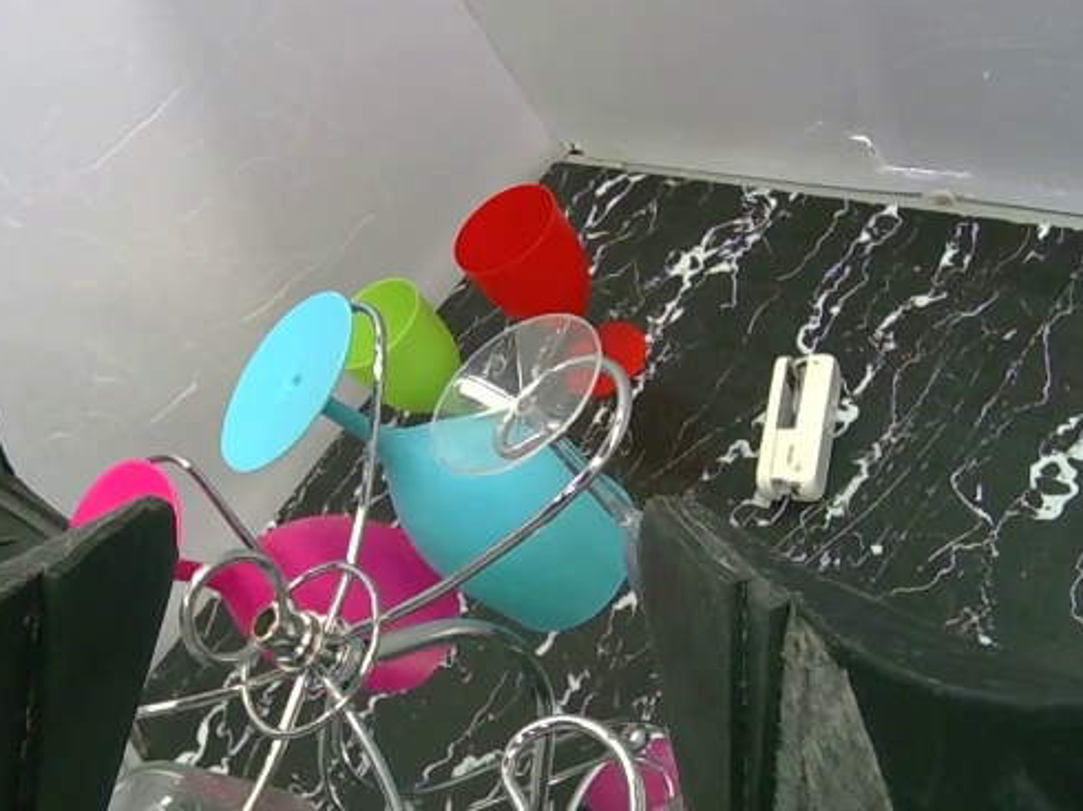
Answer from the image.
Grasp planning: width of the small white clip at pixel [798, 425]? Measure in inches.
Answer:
1.7 in
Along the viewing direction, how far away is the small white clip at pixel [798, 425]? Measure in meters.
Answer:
0.557 m
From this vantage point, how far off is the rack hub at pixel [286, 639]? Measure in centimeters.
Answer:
25.8 cm
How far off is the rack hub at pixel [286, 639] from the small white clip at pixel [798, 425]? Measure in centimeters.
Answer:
40.8 cm
